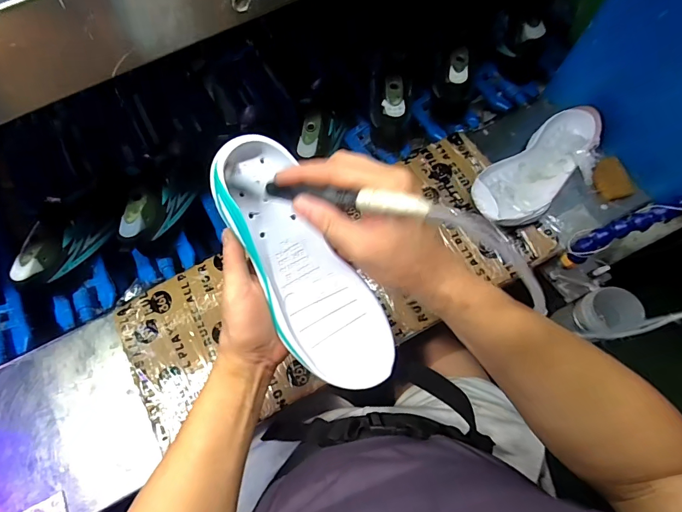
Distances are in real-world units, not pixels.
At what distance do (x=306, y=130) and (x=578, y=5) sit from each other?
0.47m

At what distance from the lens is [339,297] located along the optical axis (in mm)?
370

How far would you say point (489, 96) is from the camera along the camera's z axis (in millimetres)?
767

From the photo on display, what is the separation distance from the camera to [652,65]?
22.46 inches

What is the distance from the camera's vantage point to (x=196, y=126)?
2.763ft

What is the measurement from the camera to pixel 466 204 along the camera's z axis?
2.015ft

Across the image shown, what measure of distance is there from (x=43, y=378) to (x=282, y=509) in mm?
401

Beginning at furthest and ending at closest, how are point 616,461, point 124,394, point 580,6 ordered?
point 580,6 > point 124,394 > point 616,461

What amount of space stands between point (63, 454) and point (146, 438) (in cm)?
11.0

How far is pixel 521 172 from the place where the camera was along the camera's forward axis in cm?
62.9

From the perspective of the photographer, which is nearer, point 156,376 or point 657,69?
point 156,376

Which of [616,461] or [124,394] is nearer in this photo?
[616,461]

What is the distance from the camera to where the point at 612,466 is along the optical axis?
30.4 centimetres

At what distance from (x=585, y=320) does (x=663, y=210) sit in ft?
0.67

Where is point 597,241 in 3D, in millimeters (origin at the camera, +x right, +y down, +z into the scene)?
(326, -19, 546)

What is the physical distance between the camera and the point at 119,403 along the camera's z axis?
485mm

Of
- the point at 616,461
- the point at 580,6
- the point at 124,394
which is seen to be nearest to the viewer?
the point at 616,461

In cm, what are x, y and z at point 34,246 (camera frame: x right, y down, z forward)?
(-43.1, -1.4, 50.1)

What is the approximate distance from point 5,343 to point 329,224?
1.942 feet

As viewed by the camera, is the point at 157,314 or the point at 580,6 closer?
the point at 157,314

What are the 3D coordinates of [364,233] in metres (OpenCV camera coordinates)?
(0.015, -0.016, 0.274)

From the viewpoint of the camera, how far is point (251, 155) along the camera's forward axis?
0.34m

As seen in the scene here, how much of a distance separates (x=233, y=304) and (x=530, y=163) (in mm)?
520
